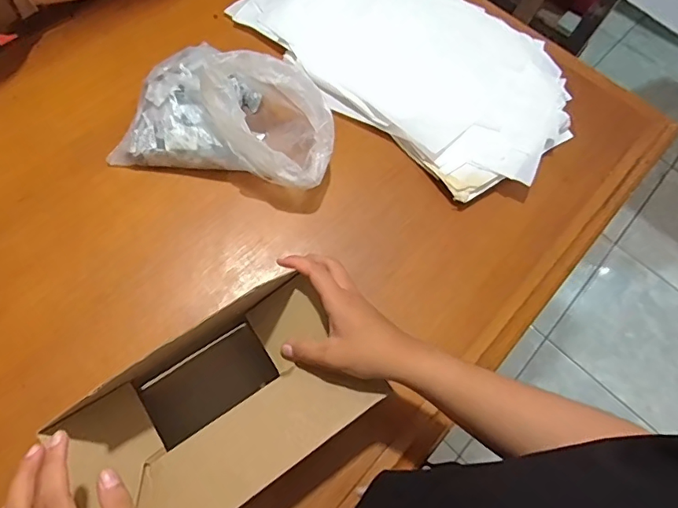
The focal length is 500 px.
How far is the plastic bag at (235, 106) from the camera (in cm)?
61.6
